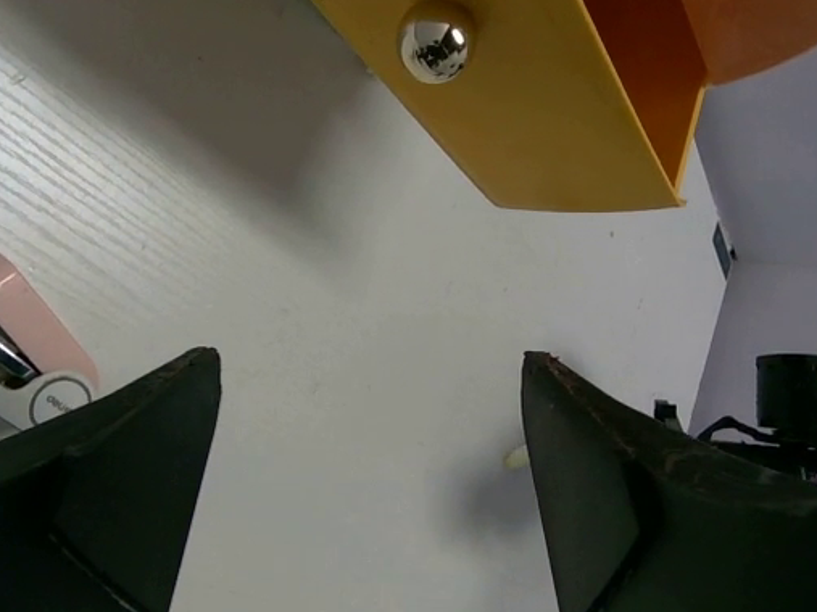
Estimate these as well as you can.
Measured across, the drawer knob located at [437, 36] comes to 0.020 meters.
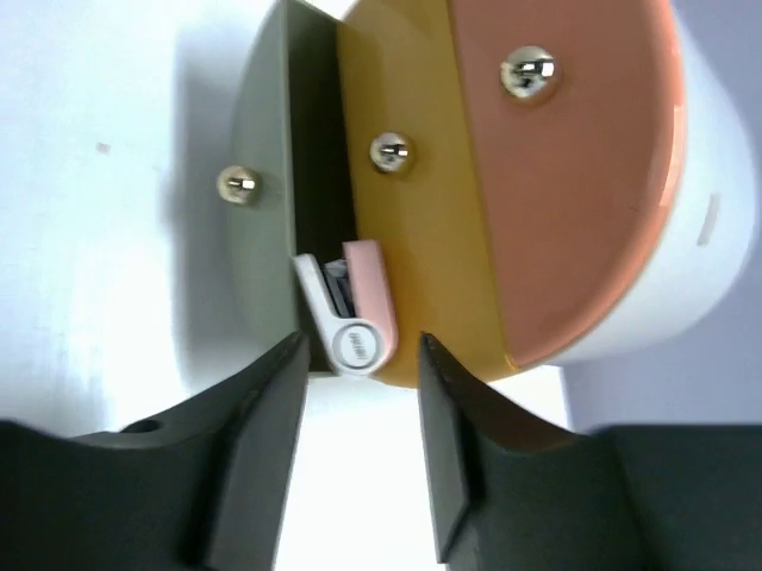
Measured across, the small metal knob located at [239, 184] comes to 0.023 meters.
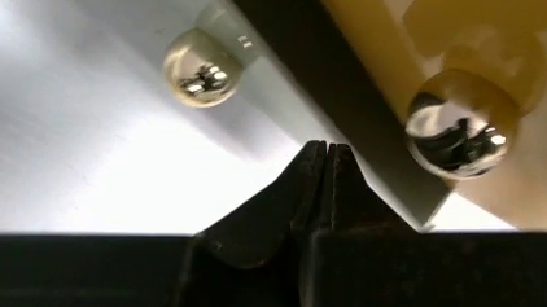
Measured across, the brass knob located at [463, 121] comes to 0.021 meters.
